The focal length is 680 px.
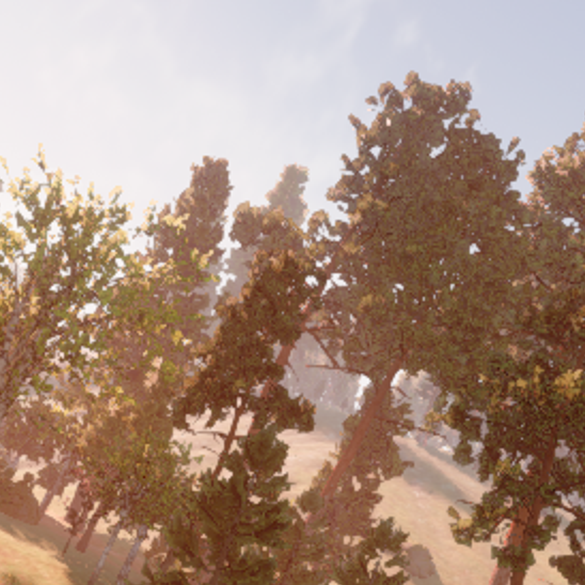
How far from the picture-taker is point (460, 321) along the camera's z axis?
57.7 m

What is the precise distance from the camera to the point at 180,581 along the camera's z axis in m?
31.2

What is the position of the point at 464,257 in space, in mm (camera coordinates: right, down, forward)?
(14377, -2648, 62667)

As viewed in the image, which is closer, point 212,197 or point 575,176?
point 575,176

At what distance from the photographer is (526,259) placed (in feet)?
196

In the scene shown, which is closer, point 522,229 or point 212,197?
point 522,229

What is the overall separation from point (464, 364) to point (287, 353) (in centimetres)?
1600

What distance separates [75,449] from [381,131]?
42.4 meters

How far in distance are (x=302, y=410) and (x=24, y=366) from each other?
16.8m

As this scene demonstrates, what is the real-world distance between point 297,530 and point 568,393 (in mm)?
19989

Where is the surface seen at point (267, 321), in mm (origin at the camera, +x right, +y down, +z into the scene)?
(-1712, 1934, 41848)

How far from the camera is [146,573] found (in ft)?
114

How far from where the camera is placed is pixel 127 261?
3609 cm

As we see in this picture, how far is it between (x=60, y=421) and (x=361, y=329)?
29.5 m

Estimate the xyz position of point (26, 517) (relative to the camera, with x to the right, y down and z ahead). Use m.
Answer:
(-21.05, 17.89, 50.13)

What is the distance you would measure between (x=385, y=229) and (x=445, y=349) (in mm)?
12465

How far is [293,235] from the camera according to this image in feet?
208

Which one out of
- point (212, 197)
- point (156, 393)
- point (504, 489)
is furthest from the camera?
point (212, 197)

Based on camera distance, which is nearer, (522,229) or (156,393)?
(156,393)

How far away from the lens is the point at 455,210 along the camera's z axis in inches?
2408

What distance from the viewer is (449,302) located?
59.1 m

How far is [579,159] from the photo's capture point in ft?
238

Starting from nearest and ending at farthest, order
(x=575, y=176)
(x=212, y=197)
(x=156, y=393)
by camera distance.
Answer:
(x=156, y=393)
(x=575, y=176)
(x=212, y=197)
